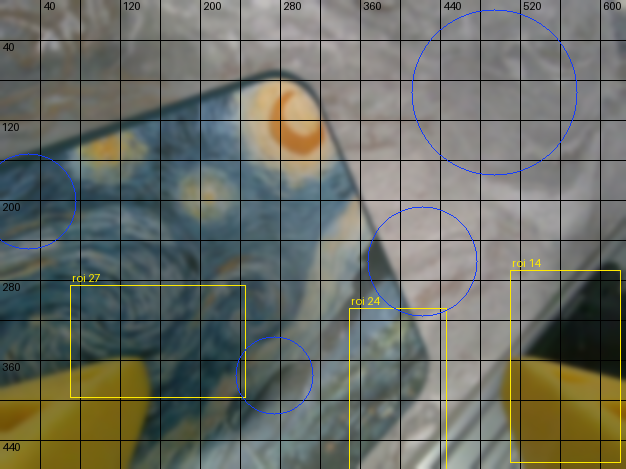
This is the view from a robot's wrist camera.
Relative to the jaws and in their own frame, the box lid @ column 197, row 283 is 3.2 centimeters left, 1.6 centimeters up and 1.6 centimeters forward.
